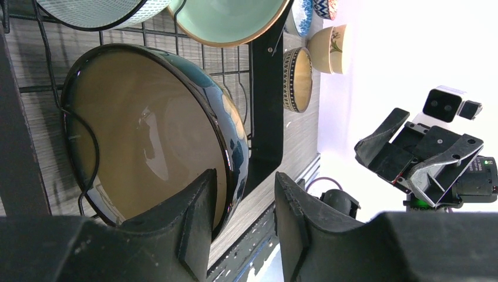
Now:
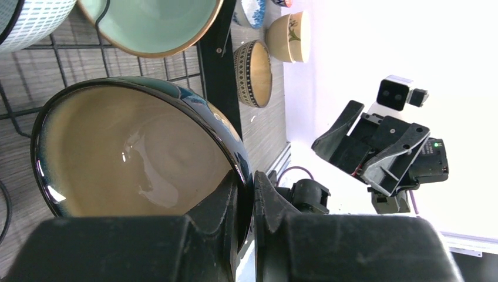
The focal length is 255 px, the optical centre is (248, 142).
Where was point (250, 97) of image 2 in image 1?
[291, 101]
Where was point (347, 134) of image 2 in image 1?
[389, 141]
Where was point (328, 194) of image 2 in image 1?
[358, 206]
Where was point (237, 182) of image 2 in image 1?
on the gripper
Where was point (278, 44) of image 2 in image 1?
[318, 55]
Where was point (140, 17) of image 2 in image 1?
[210, 12]
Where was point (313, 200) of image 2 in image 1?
[342, 210]
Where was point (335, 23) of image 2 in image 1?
[377, 39]
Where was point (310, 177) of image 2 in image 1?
[339, 188]
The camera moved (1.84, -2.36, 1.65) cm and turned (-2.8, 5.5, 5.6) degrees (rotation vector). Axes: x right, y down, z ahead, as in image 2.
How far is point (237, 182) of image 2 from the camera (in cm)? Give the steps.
Same point in image 1: it moves with the camera, so can't triangulate
Depth by eye ~ 11.3 cm
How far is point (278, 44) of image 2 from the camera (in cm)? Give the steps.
Same point in image 1: (318, 55)
Lens distortion: small
With the camera's turn undone = (318, 55) rotated by (2.8, -5.5, -5.6) degrees = (284, 37)
Parallax in y = 37 - 44 = -7 px, too small to triangulate
Depth by eye ~ 59.5 cm
